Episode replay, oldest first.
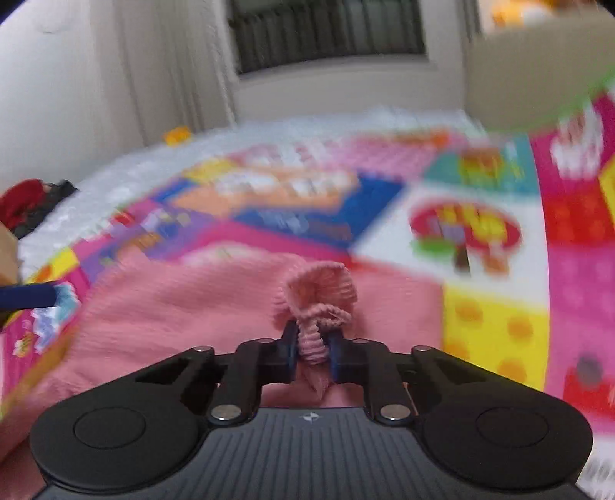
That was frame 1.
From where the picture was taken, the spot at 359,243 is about 286 mm away.
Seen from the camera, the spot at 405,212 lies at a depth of 323 mm.
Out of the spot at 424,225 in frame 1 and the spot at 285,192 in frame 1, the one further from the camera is the spot at 285,192 in frame 1.
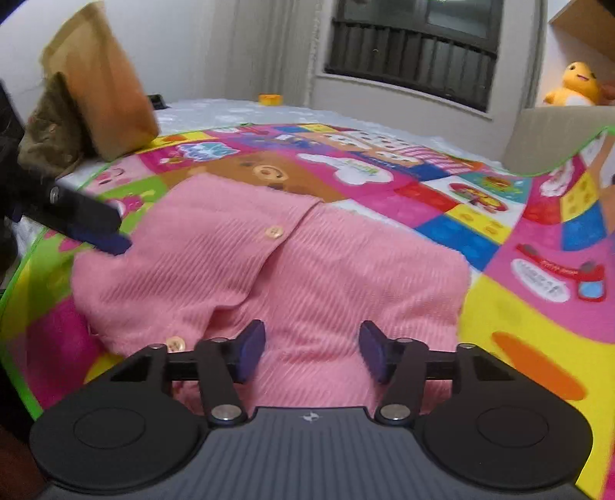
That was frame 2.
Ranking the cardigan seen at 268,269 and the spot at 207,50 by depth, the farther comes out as the spot at 207,50.
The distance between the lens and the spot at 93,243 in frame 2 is 118 mm.
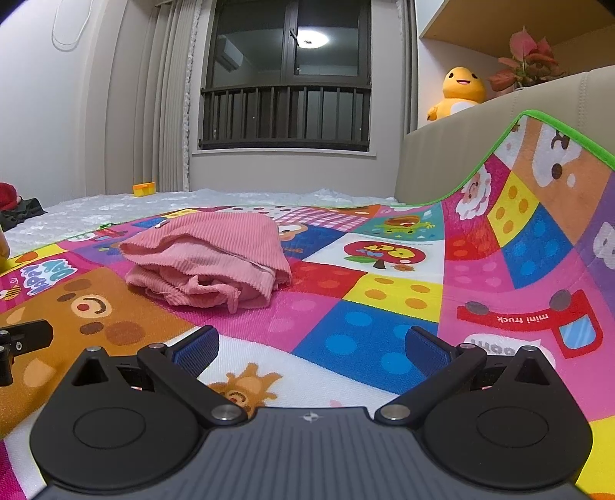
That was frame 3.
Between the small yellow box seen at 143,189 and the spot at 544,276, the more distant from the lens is the small yellow box seen at 143,189.
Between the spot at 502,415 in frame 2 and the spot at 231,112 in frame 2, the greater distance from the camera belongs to the spot at 231,112 in frame 2.
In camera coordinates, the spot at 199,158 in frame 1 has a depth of 756 mm.
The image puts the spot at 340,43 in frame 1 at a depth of 1620 mm.
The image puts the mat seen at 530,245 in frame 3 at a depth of 300 mm.
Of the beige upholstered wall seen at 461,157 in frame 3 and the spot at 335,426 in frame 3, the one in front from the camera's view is the spot at 335,426 in frame 3.
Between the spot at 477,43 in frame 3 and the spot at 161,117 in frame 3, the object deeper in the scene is the spot at 161,117 in frame 3.
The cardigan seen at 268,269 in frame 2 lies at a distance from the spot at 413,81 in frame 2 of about 2426 mm.
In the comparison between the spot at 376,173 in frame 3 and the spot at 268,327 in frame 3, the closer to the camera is the spot at 268,327 in frame 3.
